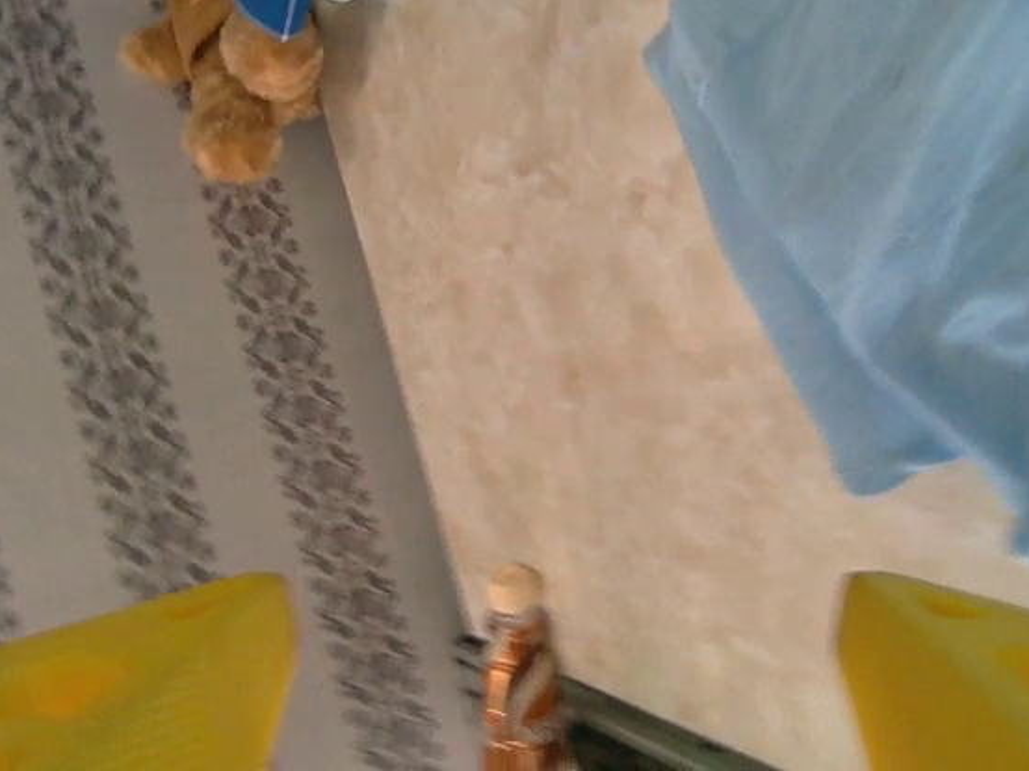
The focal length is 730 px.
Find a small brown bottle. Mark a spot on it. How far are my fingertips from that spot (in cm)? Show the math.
Where the fingertips would meet: at (566, 609), depth ≈ 9.3 cm
Small brown bottle: at (521, 669), depth ≈ 47.7 cm
Ahead = object depth - fingertip depth = 47.7 - 9.3 = 38.4 cm
Right of the fingertips ≈ -2.7 cm
Down from the fingertips ≈ 18.5 cm
Distance = sqrt(ahead^2 + right^2 + down^2) = sqrt(38.4^2 + (-2.7)^2 + 18.5^2) = 42.7 cm
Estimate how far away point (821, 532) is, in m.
0.27
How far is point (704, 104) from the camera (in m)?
0.22
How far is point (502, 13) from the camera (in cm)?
37.0
